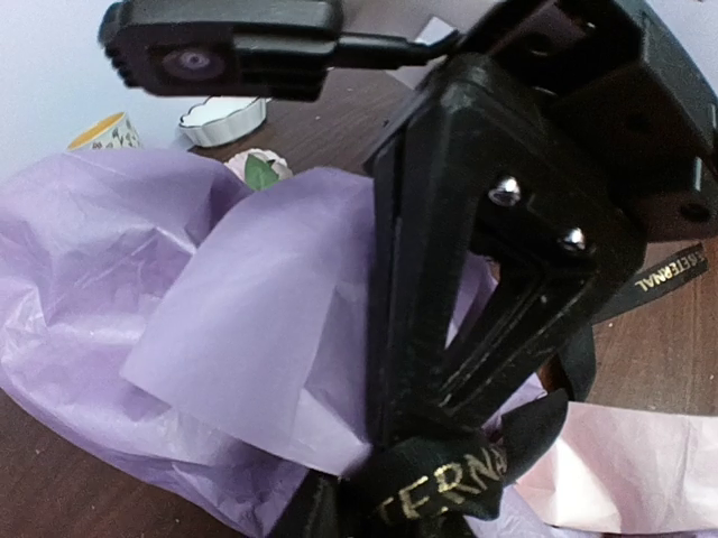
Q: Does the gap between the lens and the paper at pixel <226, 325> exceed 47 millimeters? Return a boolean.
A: True
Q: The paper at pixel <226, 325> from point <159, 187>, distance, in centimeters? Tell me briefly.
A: The distance of the paper at pixel <226, 325> from point <159, 187> is about 6.8 centimeters.
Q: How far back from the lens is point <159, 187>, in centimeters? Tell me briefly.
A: The depth of point <159, 187> is 12.0 centimeters.
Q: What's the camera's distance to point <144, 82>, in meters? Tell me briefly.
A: Seen from the camera, point <144, 82> lies at a depth of 0.073 meters.
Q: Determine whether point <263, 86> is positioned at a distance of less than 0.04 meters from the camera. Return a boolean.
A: False
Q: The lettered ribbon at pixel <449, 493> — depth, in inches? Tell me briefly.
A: The lettered ribbon at pixel <449, 493> is at a depth of 2.7 inches.
